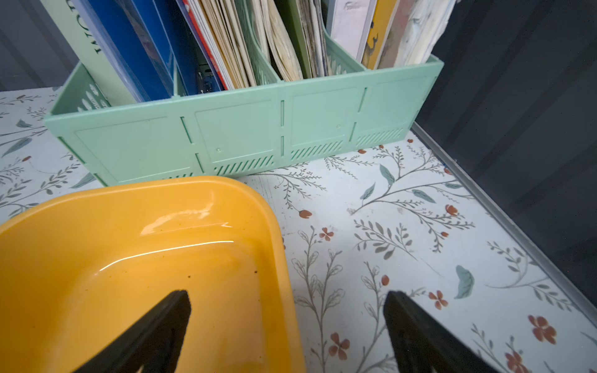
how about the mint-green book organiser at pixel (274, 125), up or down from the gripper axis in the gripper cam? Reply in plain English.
To line up on the mint-green book organiser, the camera view shows the gripper should go up.
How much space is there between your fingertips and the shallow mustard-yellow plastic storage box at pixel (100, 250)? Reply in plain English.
The separation between the fingertips and the shallow mustard-yellow plastic storage box at pixel (100, 250) measures 0.153 m.
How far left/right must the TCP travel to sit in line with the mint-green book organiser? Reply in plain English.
Laterally, the mint-green book organiser lies away from the gripper tips by 0.015 m left.
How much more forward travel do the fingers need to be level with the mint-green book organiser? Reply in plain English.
Counting only the direction the gripper points, the mint-green book organiser is ahead of the jaw tips by 0.134 m.
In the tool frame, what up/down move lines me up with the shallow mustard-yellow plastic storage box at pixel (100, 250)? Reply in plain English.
The TCP, moving up or down in gripper coordinates to center on the shallow mustard-yellow plastic storage box at pixel (100, 250), needs to go 0.023 m down.
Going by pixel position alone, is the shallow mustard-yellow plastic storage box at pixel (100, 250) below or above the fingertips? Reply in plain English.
In the photo, the shallow mustard-yellow plastic storage box at pixel (100, 250) is above the fingertips.
